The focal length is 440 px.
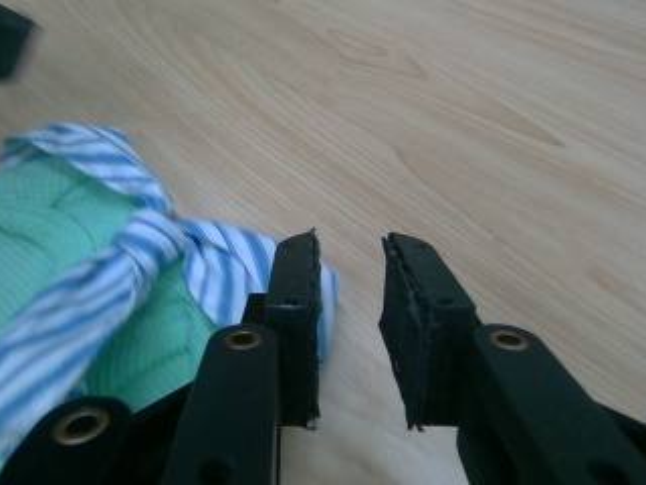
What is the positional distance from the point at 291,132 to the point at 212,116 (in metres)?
0.039

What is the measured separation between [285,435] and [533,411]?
9.9 cm

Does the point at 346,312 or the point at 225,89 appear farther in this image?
the point at 225,89

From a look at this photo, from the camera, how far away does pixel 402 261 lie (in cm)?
9.3

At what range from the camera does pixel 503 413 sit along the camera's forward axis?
59 mm

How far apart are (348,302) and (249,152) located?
0.082 metres

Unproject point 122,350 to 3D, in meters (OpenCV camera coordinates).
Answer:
(-0.059, 0.032, 0.127)

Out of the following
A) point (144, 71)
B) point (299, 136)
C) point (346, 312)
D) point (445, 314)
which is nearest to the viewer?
point (445, 314)

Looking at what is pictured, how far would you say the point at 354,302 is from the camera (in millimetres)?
160

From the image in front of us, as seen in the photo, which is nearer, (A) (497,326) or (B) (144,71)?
(A) (497,326)

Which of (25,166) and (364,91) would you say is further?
(364,91)

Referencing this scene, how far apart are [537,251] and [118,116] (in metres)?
0.194

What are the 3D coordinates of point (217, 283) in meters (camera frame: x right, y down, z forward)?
(-0.034, 0.013, 0.141)

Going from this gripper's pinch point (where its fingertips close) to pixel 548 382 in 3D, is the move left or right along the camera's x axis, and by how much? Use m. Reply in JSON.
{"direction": "right", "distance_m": 0.025}

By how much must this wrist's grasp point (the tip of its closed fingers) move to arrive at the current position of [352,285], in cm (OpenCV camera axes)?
(0.4, 1.0, 5.1)

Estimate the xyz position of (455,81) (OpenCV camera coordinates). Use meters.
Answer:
(0.065, -0.079, 0.217)

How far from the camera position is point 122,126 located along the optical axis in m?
0.201

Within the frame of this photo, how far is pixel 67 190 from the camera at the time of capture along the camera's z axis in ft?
0.535

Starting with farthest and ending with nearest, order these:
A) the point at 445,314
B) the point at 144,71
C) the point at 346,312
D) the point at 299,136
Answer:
the point at 144,71 → the point at 299,136 → the point at 346,312 → the point at 445,314

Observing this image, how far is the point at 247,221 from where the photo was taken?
0.177 m

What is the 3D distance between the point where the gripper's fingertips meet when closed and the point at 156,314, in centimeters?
6.5

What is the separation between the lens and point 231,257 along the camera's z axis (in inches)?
5.81

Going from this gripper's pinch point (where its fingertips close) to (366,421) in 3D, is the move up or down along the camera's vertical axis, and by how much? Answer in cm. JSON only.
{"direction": "down", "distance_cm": 5.1}

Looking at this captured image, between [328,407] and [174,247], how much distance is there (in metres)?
0.073

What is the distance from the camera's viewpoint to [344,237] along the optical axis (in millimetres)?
173

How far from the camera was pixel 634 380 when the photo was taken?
14.8 centimetres

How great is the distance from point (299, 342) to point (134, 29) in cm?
23.1
